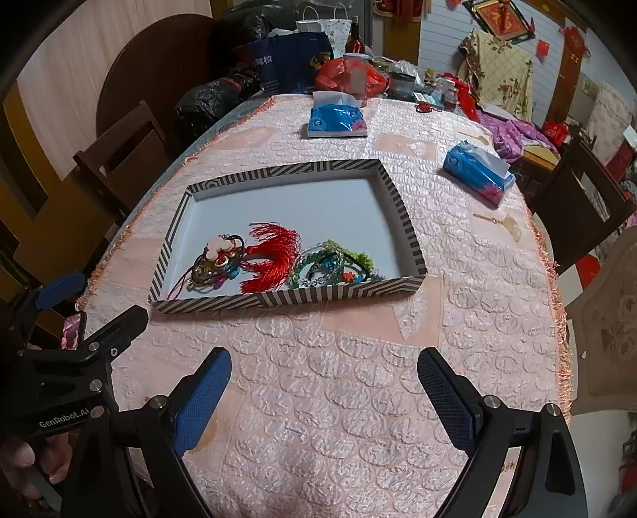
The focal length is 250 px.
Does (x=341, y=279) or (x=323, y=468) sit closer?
(x=323, y=468)

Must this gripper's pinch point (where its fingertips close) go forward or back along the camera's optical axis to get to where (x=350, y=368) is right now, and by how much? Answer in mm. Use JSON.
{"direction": "forward", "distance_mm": 108}

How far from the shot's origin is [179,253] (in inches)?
12.71

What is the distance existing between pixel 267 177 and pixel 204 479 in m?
0.431

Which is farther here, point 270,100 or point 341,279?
point 270,100

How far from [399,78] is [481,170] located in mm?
512

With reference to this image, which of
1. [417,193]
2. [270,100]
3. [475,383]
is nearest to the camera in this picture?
[475,383]

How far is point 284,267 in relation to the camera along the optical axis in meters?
0.300

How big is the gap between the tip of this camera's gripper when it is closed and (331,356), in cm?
12.2

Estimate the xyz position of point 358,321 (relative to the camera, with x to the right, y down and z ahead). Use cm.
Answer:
(4.1, 4.2, 26.3)

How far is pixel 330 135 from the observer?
0.471 metres

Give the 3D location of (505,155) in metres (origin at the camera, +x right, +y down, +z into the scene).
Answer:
(1.299, -0.895, 1.186)

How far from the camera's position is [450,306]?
0.264 meters

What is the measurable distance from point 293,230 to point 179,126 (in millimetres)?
810

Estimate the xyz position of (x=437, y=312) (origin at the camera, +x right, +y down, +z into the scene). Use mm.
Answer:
(136, 34, 262)

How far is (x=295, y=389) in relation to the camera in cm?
22.9

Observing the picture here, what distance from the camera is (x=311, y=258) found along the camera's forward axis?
0.301 m

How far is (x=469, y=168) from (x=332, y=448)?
0.476 m

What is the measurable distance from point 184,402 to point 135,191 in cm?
92.2

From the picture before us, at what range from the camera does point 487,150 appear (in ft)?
1.558

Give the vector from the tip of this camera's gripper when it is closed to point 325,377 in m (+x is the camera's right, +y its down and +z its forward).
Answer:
(0.004, 0.058, 0.105)

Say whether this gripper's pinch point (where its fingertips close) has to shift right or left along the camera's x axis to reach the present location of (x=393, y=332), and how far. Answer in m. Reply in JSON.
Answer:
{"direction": "right", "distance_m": 0.078}

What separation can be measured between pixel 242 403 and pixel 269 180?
0.333m

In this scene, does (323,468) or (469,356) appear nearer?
(323,468)

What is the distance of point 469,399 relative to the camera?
6.9 centimetres

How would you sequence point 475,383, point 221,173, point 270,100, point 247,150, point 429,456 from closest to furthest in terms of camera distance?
point 429,456 < point 475,383 < point 221,173 < point 247,150 < point 270,100

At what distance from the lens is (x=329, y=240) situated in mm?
304
